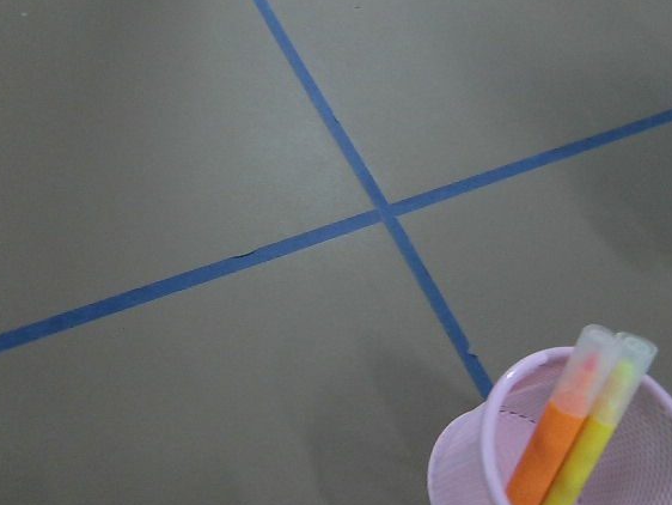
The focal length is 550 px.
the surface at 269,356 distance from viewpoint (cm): 30.9
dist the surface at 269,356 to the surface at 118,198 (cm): 13.7
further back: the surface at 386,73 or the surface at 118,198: surface at 386,73
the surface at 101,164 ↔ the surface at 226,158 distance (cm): 7.7
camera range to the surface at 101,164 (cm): 35.4
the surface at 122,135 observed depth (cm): 36.6
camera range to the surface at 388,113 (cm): 40.1
